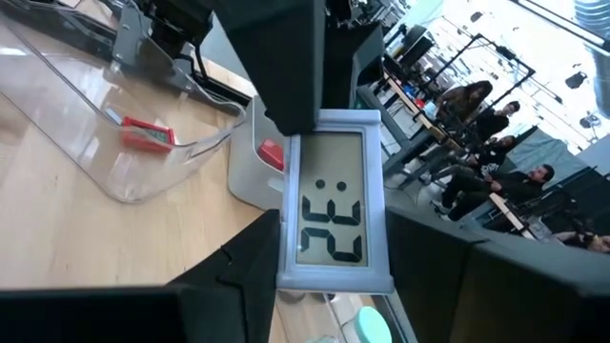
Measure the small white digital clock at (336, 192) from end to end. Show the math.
Actual size ≈ 6.0 cm
Edge pixels: (334, 292), (339, 110)
Apparent size = sqrt((339 - 334)^2 + (292 - 110)^2) = 182 px
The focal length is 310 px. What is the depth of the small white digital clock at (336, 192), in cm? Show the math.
Distance = focal length * actual size / apparent size = 310 * 6.0 / 182 = 10.2 cm
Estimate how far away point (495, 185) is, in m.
3.536
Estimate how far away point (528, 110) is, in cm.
368.6
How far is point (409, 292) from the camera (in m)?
0.083
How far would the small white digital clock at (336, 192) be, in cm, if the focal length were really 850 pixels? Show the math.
Distance = focal length * actual size / apparent size = 850 * 6.0 / 182 = 28.0 cm
